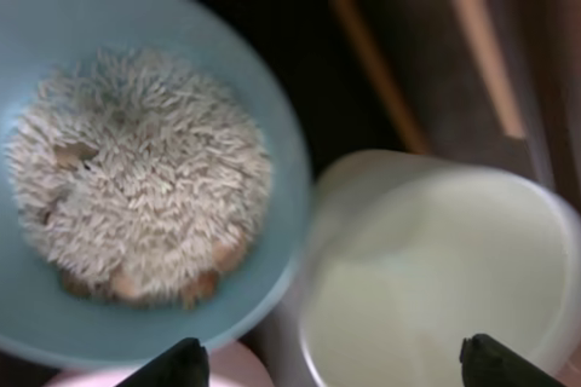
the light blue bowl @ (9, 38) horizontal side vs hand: left
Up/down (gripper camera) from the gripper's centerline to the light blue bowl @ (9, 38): up
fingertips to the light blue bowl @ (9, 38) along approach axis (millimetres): 65
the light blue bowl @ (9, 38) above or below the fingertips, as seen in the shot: above
